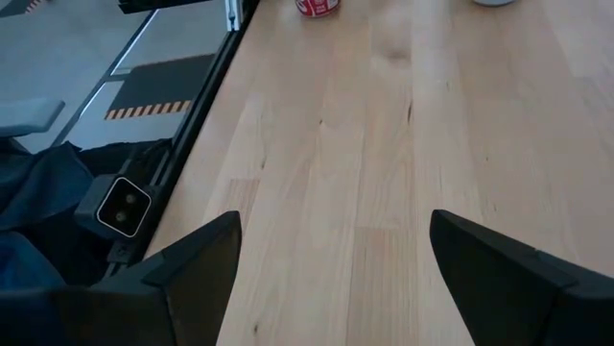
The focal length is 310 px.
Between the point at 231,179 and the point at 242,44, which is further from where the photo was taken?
the point at 242,44

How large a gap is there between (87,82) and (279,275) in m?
2.35

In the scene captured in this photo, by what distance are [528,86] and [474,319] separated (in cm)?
28.9

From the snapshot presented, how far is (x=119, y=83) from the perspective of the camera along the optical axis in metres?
1.96

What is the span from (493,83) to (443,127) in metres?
0.07

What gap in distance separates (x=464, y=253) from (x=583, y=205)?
0.672 feet

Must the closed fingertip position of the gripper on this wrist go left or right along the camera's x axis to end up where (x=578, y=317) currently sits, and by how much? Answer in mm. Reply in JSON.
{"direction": "right", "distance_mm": 38}

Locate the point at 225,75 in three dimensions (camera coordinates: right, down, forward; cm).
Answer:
(-10.8, -13.2, 41.9)

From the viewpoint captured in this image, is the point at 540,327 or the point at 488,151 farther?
the point at 488,151

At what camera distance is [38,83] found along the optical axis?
84.47 inches

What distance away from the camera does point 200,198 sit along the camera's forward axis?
0.31 meters

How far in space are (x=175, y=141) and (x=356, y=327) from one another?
274 mm

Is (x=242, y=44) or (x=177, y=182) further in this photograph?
(x=242, y=44)

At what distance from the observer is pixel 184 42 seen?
81.17 inches

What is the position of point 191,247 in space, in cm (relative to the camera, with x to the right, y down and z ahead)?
(-2.8, 1.8, 7.7)

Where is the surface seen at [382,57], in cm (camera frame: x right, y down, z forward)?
(8.8, -13.5, 36.2)

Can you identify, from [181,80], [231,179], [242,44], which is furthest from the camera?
[181,80]

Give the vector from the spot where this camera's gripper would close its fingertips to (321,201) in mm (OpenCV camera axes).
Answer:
(3, 6, 164)

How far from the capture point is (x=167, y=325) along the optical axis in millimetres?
60

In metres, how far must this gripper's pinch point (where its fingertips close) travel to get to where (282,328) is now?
0.15

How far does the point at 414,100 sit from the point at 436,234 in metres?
0.24

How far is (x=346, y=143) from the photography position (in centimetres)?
30.2

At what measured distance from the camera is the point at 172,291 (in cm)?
6.1

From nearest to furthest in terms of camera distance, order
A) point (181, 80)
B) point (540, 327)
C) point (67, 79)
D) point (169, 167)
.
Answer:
1. point (540, 327)
2. point (169, 167)
3. point (181, 80)
4. point (67, 79)

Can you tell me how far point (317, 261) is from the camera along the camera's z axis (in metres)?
0.24

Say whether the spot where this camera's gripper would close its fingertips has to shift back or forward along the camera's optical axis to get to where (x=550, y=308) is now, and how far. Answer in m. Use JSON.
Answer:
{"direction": "back", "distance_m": 0.049}

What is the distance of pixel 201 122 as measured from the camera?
0.38m
